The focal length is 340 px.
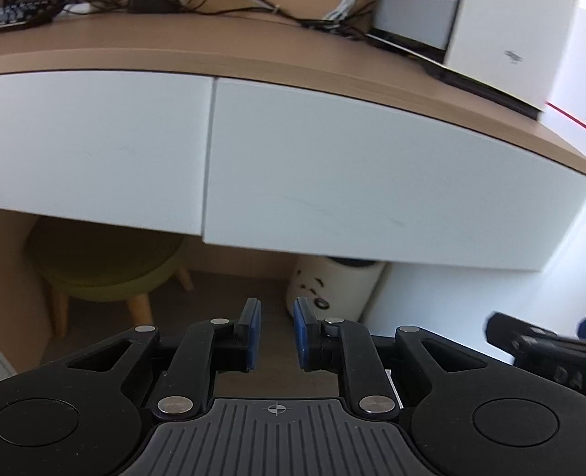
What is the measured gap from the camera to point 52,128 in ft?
0.802

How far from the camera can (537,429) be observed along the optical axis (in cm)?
4.7

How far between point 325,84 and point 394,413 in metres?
0.242

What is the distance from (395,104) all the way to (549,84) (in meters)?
0.355

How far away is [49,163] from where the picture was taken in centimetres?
26.6

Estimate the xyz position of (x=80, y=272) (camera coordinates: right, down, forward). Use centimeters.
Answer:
(-44.6, 7.6, 62.6)

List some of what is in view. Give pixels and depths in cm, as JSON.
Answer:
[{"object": "green stool", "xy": [110, 263], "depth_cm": 67.0}]

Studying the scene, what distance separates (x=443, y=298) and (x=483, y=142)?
19.36 inches

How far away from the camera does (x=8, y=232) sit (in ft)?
1.818

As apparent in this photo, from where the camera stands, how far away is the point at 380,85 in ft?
0.827

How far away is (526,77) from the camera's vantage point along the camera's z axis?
1.234 feet

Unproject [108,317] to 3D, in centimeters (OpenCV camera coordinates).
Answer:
(-55.2, 24.6, 91.7)

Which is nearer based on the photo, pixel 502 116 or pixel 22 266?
pixel 502 116

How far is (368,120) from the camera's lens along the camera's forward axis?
0.268m

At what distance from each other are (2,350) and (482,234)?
3.041 feet

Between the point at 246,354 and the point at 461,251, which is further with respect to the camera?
the point at 461,251

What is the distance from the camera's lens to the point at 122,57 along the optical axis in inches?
8.54

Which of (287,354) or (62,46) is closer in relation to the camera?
(62,46)
